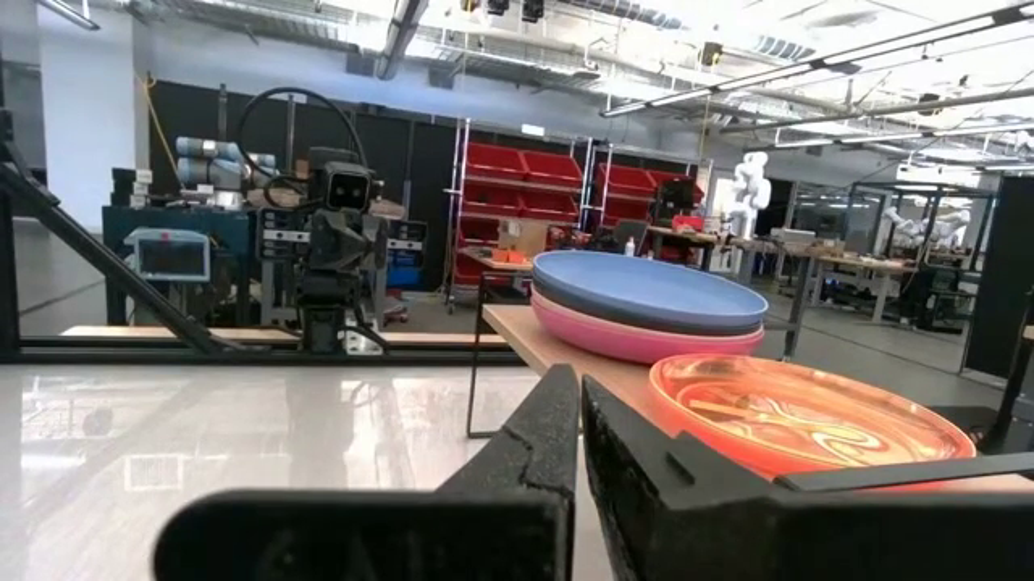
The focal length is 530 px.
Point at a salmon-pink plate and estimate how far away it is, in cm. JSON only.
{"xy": [622, 341], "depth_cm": 36.6}
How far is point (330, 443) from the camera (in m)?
0.51
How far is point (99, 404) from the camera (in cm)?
53.7
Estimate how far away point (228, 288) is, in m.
2.67
